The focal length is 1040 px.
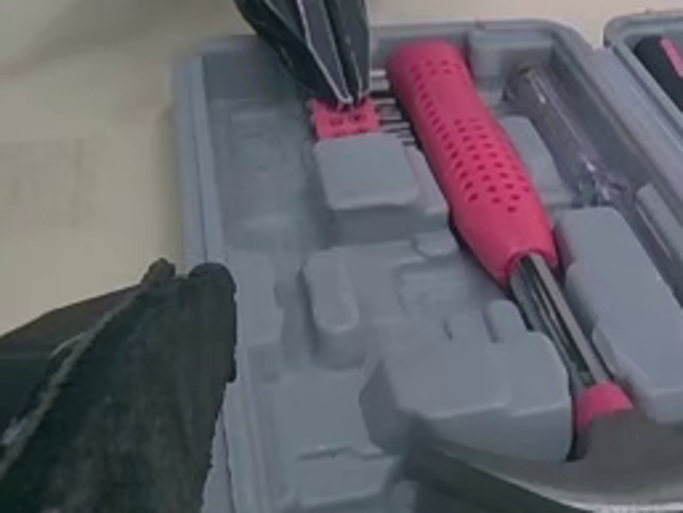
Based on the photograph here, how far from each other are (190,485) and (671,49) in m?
0.256

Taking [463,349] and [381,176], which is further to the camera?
[381,176]

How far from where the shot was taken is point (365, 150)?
25.9 centimetres

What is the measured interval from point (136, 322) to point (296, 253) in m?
0.155

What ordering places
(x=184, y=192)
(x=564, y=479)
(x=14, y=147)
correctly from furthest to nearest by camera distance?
(x=14, y=147)
(x=184, y=192)
(x=564, y=479)

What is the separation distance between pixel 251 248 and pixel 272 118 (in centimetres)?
5.7

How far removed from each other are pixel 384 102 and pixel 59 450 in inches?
9.17

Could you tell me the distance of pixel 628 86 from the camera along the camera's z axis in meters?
0.288

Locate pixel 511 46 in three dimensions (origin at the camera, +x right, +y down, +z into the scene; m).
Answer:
(0.050, -0.062, 0.304)

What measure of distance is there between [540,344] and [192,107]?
0.113 metres

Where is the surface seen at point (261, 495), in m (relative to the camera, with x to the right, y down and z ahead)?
(-0.013, 0.040, 0.182)

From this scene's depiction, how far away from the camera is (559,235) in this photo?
23.9cm

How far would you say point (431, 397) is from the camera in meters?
0.197

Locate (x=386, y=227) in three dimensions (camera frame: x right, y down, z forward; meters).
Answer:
(0.011, -0.007, 0.244)

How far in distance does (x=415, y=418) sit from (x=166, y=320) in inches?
4.34

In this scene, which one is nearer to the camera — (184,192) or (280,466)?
(280,466)

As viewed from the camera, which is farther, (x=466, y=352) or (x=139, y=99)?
(x=139, y=99)

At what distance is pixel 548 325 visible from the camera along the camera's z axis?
0.706ft

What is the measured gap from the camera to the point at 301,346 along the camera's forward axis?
21.7 centimetres

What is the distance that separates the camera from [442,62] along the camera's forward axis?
0.296 m

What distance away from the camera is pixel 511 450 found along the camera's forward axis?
0.644 ft

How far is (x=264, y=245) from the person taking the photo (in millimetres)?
242

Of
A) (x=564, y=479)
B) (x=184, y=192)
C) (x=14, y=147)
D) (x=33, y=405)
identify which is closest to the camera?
(x=33, y=405)
